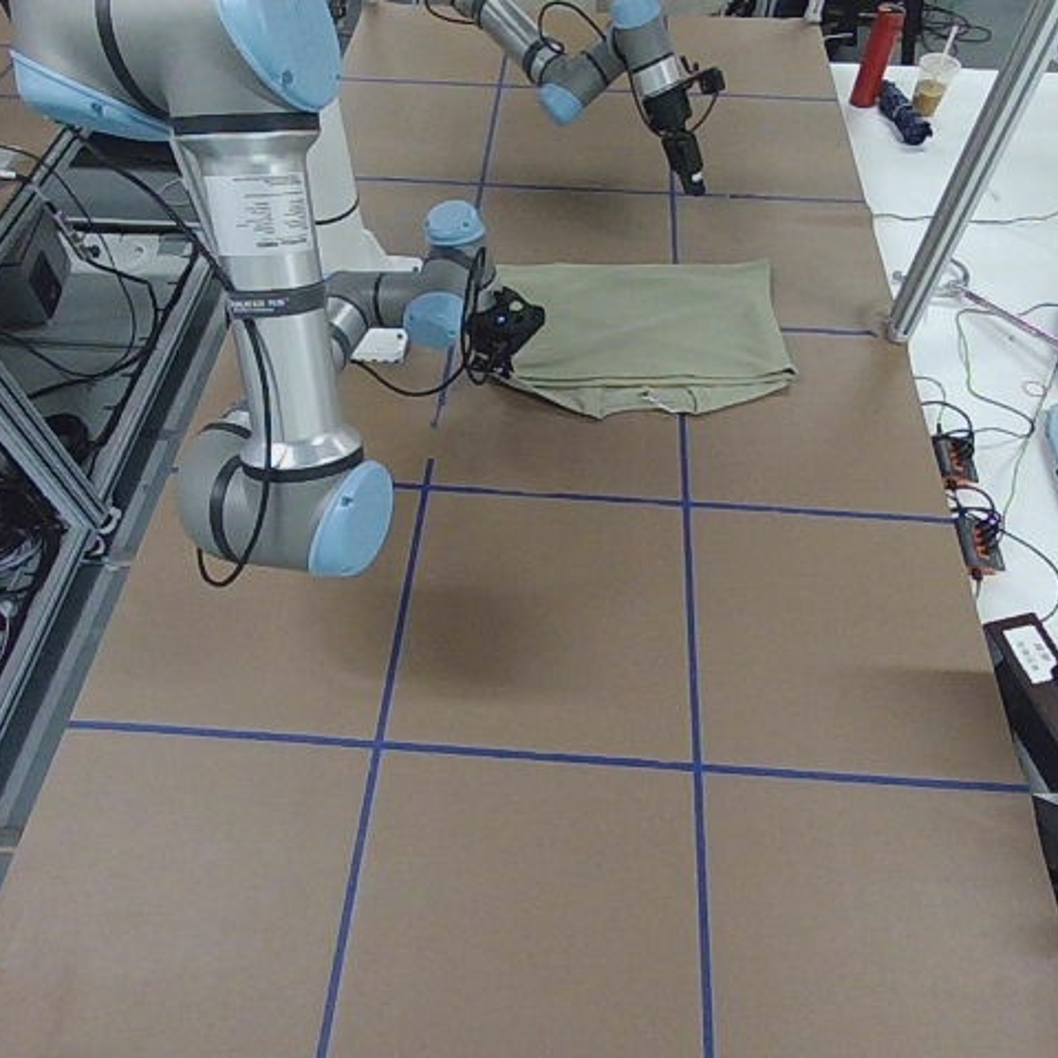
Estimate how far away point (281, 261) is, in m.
0.683
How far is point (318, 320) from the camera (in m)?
0.721
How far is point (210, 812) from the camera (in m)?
0.972
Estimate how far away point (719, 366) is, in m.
1.396
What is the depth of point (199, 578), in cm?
115.5
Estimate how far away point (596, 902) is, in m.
0.916
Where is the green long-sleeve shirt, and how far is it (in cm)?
(611, 338), 143.0 cm
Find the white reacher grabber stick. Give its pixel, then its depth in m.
(953, 287), 1.674 m
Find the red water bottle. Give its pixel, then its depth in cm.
(884, 36), 194.2 cm
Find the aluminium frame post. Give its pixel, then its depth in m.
(1043, 36), 1.016 m
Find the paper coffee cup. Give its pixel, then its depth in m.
(935, 69), 2.007 m
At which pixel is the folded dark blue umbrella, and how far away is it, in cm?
(911, 126), 197.3 cm
